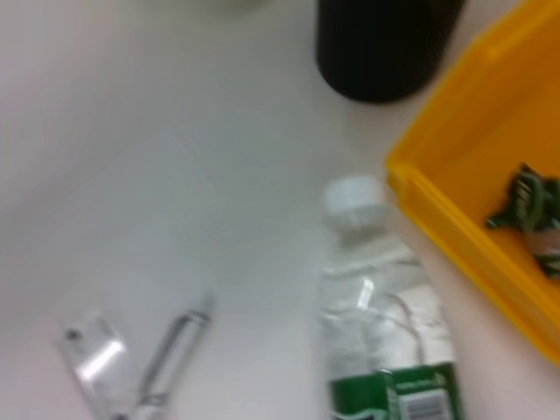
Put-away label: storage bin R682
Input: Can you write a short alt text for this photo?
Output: A blurry view of a clear plastic bottle beside a yellow-orange container on a pale surface.
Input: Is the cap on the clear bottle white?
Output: Yes, the clear bottle has a white cap.
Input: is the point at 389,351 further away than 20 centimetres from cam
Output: yes
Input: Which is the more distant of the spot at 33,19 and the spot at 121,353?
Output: the spot at 33,19
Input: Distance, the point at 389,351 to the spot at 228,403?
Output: 9.4 centimetres
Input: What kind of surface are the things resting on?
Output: They are resting on a plain, pale surface that looks white or light grey.
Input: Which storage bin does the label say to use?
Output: The label says to use storage bin R682.
